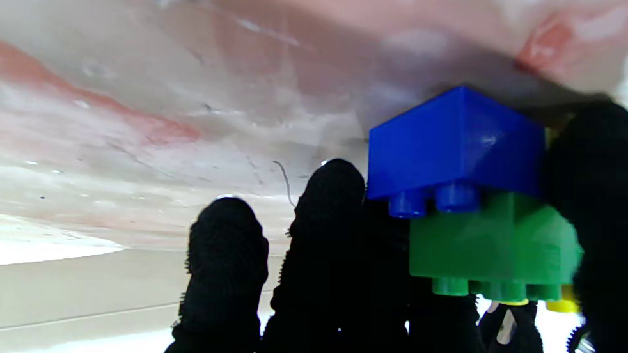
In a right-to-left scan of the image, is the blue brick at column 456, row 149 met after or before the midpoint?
before
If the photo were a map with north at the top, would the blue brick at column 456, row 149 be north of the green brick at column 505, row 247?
yes
